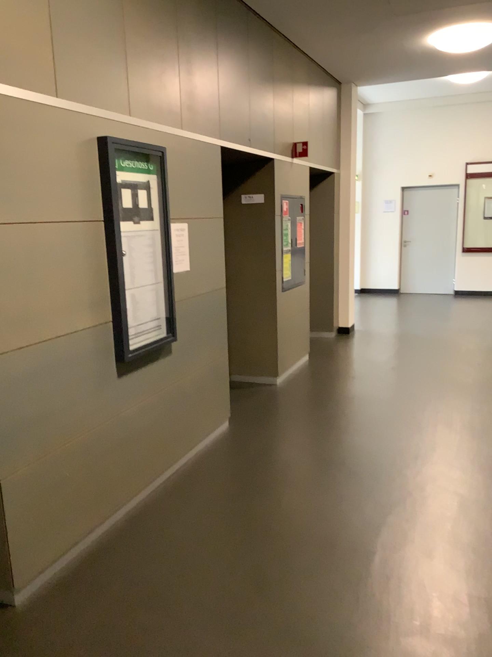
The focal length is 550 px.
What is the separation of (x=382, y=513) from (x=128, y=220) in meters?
2.08

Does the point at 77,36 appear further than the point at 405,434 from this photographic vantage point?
No

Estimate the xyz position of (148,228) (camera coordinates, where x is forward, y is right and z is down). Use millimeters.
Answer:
(3066, -540, -520)

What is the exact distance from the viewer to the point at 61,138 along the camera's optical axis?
2.42m

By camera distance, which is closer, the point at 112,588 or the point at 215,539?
the point at 112,588

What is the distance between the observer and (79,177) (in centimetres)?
255

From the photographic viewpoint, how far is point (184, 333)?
11.5 ft

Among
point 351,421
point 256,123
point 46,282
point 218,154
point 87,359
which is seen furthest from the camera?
point 256,123

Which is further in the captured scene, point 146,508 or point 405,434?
point 405,434

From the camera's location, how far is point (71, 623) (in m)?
2.20

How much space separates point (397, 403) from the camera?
458 cm

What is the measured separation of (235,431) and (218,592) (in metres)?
1.79

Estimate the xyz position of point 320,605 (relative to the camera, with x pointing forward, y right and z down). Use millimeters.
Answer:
(2270, 313, 1179)

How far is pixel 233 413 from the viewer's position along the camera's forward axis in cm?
449

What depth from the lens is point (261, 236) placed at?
4.98 m

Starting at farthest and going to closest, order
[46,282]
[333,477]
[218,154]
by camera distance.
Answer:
[218,154] → [333,477] → [46,282]

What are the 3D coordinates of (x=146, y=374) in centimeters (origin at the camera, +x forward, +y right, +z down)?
(312, -56, 30)

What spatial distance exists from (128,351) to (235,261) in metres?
2.20

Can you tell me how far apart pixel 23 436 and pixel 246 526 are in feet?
4.09

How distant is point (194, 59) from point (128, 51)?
774mm

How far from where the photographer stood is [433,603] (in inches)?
89.1

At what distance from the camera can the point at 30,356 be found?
2.31 metres

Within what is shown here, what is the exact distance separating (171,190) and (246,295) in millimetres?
1849
